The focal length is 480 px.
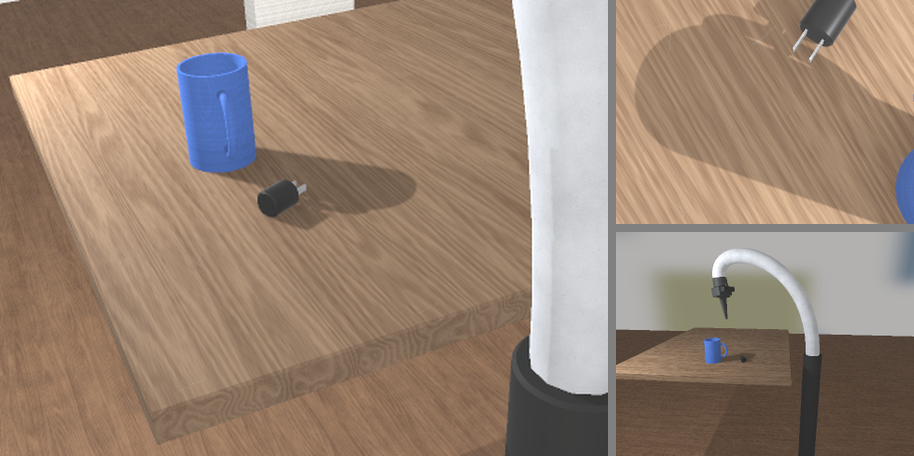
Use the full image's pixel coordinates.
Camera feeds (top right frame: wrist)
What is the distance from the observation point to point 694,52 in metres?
0.326

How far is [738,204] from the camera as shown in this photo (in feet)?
1.009

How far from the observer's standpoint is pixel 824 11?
11.87 inches

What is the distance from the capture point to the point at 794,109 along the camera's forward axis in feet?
1.041

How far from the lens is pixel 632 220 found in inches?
12.10

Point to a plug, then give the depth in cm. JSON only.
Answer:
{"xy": [827, 18], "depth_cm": 30.1}

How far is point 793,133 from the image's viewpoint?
315mm
